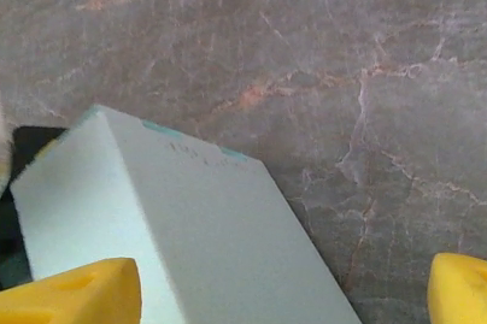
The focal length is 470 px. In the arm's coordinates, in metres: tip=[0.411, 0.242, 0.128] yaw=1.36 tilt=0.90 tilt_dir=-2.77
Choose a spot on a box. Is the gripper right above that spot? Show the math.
Box: at (204, 271)
Where the gripper would land: (440, 252)
Gap right in the image ≈ -0.044 m
Gap up in the image ≈ -0.002 m
Image right, in the arm's axes = (cos(yaw), sin(yaw)) = (cos(1.36), sin(1.36)) = (0.209, 0.978)
Image up, in the arm's axes = (-sin(yaw), cos(yaw)) = (-0.978, 0.209)
Move = gap right * image right + gap up * image up = -0.044 * (0.209, 0.978) + (-0.002) * (-0.978, 0.209) = (-0.007, -0.043) m
Goal = tip + move = (0.411, 0.242) + (-0.007, -0.043) = (0.404, 0.199) m
Distance to move = sqrt((-0.007)^2 + (-0.043)^2) = 0.044 m
Lined up (within 0.02 m)? 0.044 >= 0.02, so no
